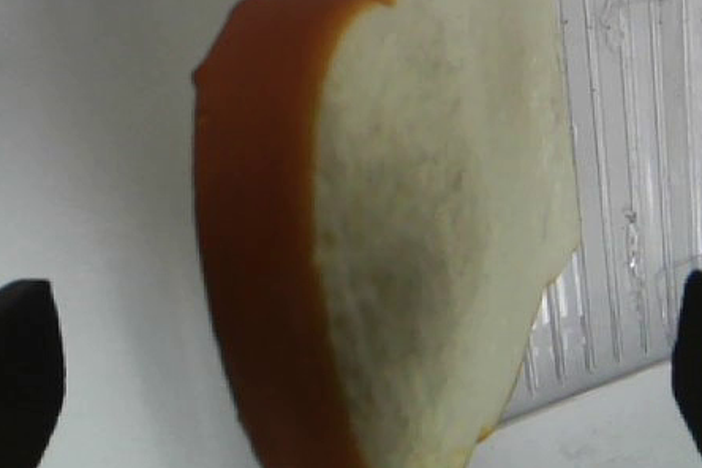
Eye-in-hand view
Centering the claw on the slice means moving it 0.1 in to the right and 0.9 in up.
